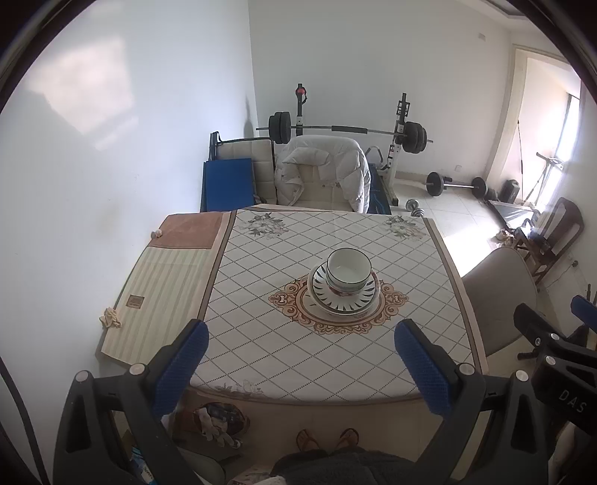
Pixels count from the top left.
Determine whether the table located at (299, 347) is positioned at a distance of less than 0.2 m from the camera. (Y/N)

N

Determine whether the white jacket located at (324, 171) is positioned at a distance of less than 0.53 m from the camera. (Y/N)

N

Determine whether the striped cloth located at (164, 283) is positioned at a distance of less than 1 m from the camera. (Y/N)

Y

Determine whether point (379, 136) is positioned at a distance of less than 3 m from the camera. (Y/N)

Y

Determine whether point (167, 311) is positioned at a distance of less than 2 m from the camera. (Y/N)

Y

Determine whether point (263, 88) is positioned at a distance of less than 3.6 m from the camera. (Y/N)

Y

